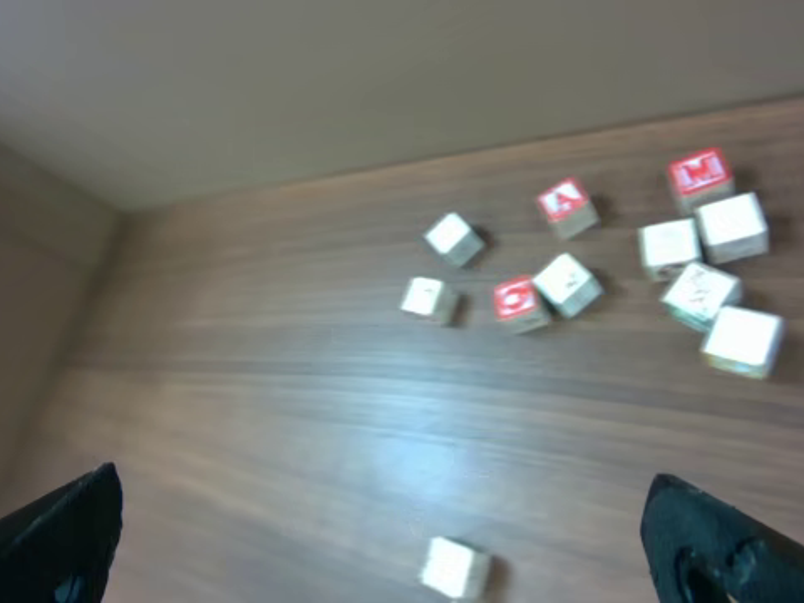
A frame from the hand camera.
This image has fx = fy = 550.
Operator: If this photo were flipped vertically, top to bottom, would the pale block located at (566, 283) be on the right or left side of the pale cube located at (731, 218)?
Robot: Left.
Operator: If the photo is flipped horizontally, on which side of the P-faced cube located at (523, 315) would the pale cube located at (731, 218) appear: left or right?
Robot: Left.
